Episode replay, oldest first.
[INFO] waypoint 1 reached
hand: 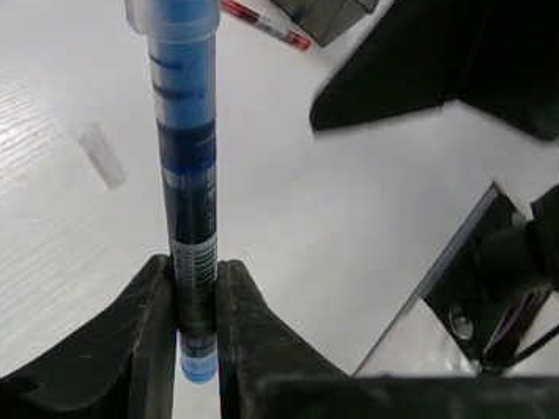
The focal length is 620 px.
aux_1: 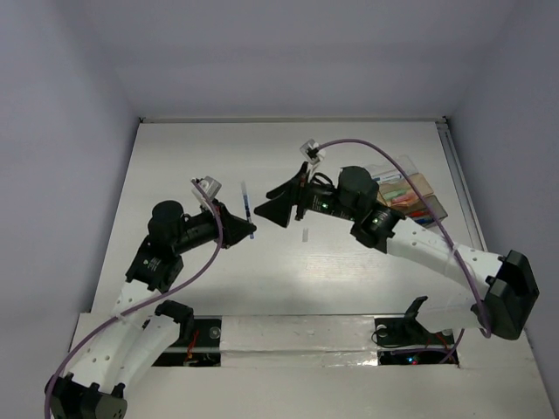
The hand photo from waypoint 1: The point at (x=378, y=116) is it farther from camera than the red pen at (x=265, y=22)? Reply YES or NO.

NO.

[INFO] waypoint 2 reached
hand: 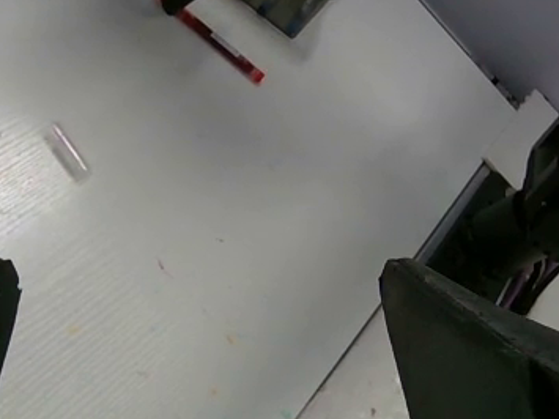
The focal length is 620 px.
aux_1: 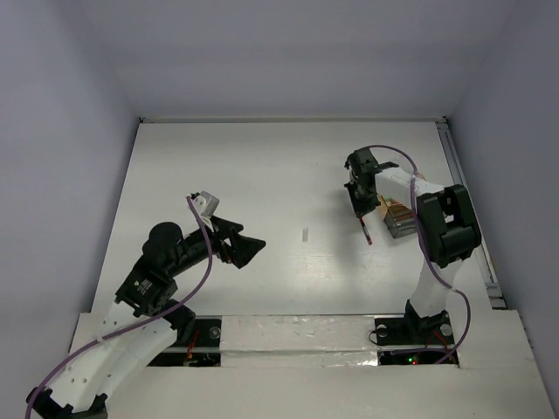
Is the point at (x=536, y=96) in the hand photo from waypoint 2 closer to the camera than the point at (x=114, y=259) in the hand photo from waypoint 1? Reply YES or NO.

NO.

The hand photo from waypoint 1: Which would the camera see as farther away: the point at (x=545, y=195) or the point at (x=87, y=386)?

point at (x=545, y=195)

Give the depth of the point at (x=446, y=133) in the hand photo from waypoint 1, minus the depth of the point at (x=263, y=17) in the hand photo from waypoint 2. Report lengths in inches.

3.4

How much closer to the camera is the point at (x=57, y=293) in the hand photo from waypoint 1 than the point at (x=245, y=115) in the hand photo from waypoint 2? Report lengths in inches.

6.2

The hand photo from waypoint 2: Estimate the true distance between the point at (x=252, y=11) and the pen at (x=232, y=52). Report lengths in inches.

2.6

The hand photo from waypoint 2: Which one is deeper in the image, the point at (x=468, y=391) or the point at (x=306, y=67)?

point at (x=306, y=67)

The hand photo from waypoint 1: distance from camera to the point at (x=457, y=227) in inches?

24.2

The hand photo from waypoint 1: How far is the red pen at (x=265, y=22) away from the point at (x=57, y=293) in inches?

12.2

